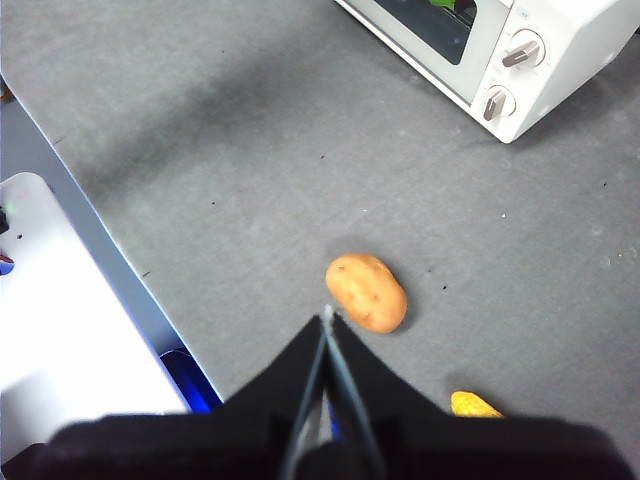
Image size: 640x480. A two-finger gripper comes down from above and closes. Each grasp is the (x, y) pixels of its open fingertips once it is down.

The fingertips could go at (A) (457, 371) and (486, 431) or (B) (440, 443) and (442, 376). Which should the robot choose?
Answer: A

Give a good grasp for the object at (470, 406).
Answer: [[465, 381], [468, 422]]

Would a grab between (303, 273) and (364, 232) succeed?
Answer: No

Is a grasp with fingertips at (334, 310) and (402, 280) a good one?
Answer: Yes

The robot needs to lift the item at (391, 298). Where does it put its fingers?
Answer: [[336, 316], [397, 271]]

